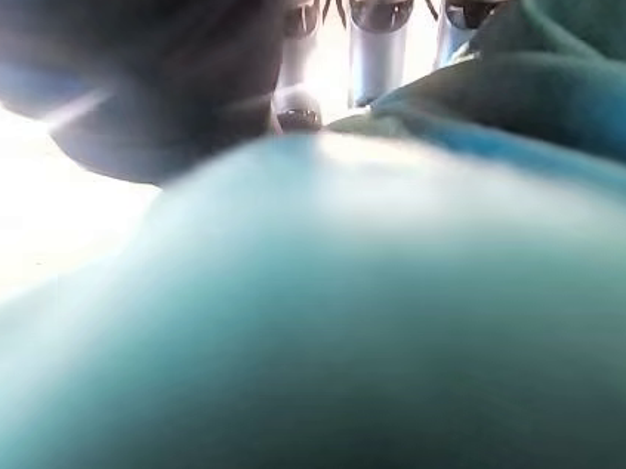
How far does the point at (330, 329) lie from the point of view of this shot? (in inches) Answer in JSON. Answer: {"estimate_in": 1.6}
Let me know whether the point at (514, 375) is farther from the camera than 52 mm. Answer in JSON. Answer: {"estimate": false}
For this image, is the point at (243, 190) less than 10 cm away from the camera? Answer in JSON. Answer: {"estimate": true}
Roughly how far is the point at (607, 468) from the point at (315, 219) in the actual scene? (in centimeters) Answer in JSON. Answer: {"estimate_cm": 3.3}
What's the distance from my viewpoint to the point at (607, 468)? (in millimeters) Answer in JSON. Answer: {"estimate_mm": 31}
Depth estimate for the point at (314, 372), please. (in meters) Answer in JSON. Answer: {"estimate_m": 0.039}
